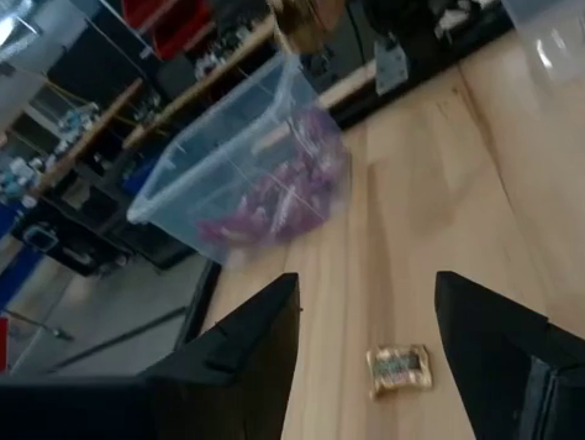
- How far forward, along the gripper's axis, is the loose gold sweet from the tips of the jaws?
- 13.1 cm
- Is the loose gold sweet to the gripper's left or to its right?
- Right
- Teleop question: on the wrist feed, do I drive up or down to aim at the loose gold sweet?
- Down
